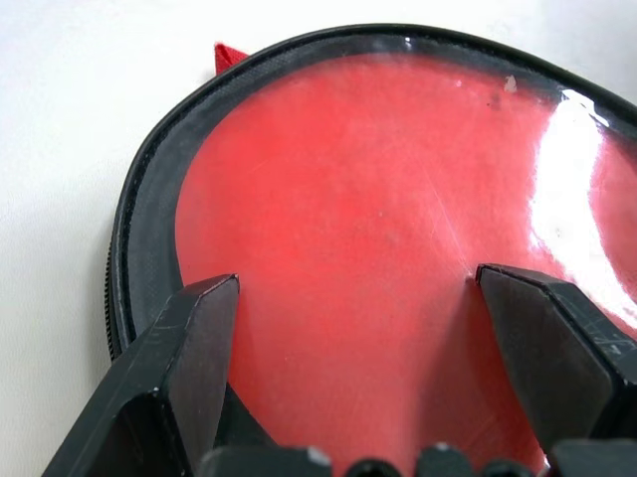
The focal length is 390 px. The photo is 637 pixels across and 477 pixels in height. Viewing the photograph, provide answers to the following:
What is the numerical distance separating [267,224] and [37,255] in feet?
0.258

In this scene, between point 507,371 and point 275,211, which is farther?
point 275,211

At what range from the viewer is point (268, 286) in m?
0.108

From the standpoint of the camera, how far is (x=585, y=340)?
6.4cm

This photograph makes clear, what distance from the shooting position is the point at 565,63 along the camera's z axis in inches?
6.85

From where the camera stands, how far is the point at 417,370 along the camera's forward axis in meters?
0.099

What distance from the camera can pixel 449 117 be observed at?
0.143 meters

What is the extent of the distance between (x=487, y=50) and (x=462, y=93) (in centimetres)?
2.3

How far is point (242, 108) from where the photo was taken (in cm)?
13.8

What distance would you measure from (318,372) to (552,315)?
0.054 metres

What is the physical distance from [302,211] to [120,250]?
0.051 m

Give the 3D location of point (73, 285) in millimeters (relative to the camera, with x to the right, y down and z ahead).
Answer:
(-78, 14, 123)

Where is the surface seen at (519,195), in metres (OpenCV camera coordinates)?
(0.065, -0.015, 0.127)

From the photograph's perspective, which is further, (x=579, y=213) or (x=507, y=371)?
(x=579, y=213)

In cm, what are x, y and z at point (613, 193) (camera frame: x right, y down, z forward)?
(9.6, -1.5, 12.6)

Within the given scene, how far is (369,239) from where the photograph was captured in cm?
11.7

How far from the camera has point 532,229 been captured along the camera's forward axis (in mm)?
121

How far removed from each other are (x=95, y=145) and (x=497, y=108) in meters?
0.156

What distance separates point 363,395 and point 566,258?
7.3 cm

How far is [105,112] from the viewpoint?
16.3 centimetres
